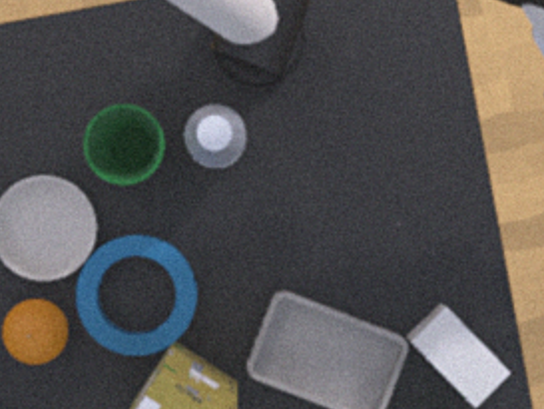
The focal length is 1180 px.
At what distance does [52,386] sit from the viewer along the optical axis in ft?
3.735

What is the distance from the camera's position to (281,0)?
100.9 centimetres

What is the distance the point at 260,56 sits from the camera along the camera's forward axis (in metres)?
1.009

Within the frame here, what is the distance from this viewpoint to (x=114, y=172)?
1.091 meters

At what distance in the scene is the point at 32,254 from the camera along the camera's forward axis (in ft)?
3.716
